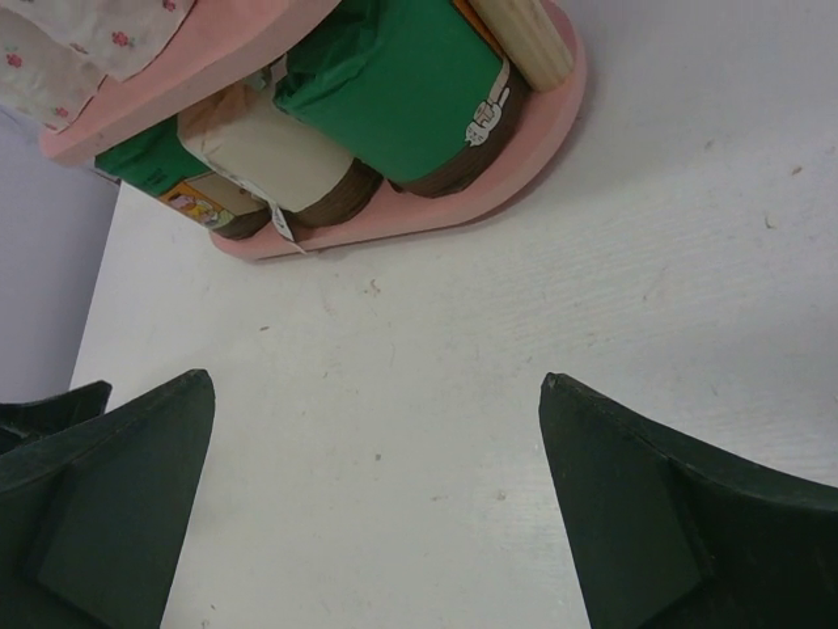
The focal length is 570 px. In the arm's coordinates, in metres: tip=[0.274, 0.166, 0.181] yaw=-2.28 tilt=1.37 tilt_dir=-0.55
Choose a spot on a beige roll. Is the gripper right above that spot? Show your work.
Beige roll: at (516, 26)
Going straight down, the gripper lands at: (613, 474)
Offset right in the picture ~ 0.013 m (measured in the arm's xy plane; from this camera angle, the point appears left of the landing spot)
Offset up in the picture ~ 0.232 m
Picture right, in the arm's axes = (cos(yaw), sin(yaw)) = (cos(-2.28), sin(-2.28)) = (-0.651, -0.759)
Picture up, in the arm's axes = (-sin(yaw), cos(yaw)) = (0.759, -0.651)
Move = offset right * picture right + offset up * picture up = 0.013 * (-0.651, -0.759) + 0.232 * (0.759, -0.651) = (0.168, -0.161) m
Goal = tip + move = (0.274, 0.166) + (0.168, -0.161) = (0.442, 0.005) m
Distance to move = sqrt(0.168**2 + (-0.161)**2) = 0.233 m
Lined up (within 0.02 m)? 0.233 >= 0.02, so no
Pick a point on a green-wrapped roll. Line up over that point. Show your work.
Green-wrapped roll: at (397, 81)
Going straight down, the gripper lands at: (613, 474)
Offset right in the picture ~ -0.040 m
Offset up in the picture ~ 0.191 m
Picture right, in the arm's axes = (cos(yaw), sin(yaw)) = (cos(-2.28), sin(-2.28)) = (-0.651, -0.759)
Picture up, in the arm's axes = (-sin(yaw), cos(yaw)) = (0.759, -0.651)
Move = offset right * picture right + offset up * picture up = -0.040 * (-0.651, -0.759) + 0.191 * (0.759, -0.651) = (0.171, -0.094) m
Goal = tip + move = (0.274, 0.166) + (0.171, -0.094) = (0.445, 0.072) m
Distance to move = sqrt(0.171**2 + (-0.094)**2) = 0.195 m
Lined up already (within 0.02 m)? 0.195 >= 0.02, so no
